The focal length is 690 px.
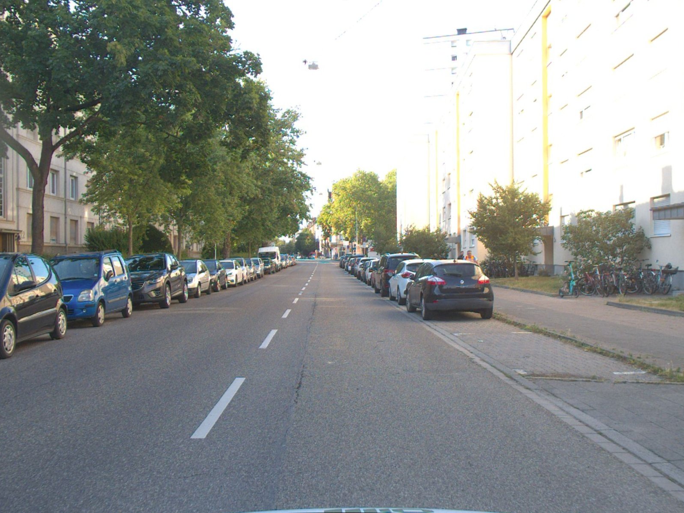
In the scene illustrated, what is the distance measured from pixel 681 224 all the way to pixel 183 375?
19450mm

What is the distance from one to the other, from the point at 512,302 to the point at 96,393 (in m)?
16.6

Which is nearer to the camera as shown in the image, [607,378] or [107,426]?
[107,426]

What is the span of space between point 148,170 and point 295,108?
39.0 metres

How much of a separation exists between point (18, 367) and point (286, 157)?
202ft

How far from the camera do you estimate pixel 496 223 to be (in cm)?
3366

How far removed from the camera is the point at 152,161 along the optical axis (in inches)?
1319

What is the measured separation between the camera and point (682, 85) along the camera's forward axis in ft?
74.6

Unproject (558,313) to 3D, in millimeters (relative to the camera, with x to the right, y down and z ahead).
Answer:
(5610, 1397, 17943)

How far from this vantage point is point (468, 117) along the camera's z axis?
53.0 meters

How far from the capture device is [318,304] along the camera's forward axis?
76.6 ft

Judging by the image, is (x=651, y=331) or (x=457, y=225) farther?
(x=457, y=225)

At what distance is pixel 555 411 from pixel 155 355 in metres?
6.27

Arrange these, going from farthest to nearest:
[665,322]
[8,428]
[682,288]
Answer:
[682,288] → [665,322] → [8,428]

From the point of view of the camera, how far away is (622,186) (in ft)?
92.2

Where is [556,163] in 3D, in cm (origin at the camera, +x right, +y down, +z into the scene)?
(1174, -482, 3769)

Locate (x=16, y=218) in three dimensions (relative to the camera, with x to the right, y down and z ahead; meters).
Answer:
(-19.08, -2.13, 40.44)

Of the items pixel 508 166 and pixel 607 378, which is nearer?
pixel 607 378

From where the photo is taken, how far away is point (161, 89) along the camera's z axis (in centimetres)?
1750

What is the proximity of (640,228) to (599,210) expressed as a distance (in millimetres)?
1650

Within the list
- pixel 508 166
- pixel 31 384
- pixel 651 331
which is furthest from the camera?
pixel 508 166

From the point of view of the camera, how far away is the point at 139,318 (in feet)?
58.5

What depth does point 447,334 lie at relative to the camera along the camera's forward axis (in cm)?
1427
